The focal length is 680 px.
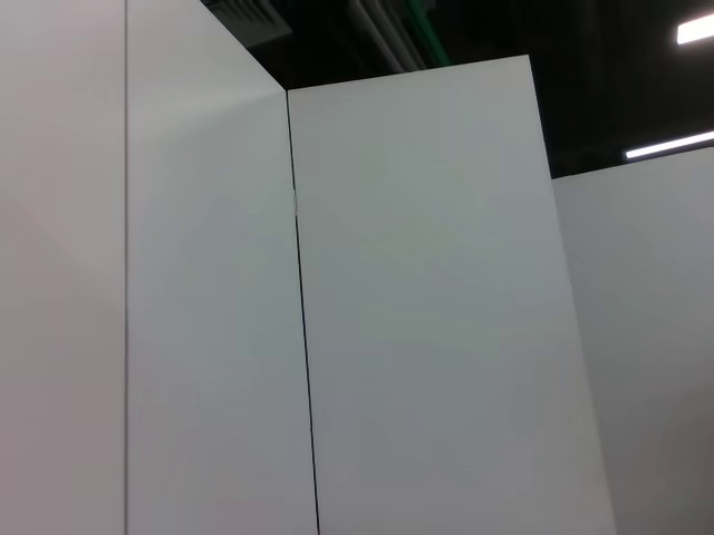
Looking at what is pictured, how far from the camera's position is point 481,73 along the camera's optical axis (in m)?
1.08

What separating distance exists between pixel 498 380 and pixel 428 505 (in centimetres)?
19.6

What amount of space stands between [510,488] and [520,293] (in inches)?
10.71

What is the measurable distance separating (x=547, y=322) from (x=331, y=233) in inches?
13.44

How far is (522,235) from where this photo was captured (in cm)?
101.3

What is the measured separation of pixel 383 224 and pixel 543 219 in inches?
9.42

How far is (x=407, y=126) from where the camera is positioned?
1069mm

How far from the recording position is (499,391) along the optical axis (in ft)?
3.14

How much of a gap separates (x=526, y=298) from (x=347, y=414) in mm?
308

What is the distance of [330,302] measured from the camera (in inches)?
39.40

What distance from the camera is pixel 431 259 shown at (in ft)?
3.32

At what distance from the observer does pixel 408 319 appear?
0.99 meters

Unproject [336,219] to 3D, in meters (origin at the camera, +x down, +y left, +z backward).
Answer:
(-0.079, 0.020, -1.038)

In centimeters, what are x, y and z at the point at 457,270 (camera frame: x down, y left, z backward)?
(0.0, -16.0, -100.5)

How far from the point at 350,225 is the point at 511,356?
11.98 inches

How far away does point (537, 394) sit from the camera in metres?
0.96

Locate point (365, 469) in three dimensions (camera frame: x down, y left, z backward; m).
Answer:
(0.275, -0.022, -0.940)

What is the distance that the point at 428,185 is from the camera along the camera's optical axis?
104.1 cm
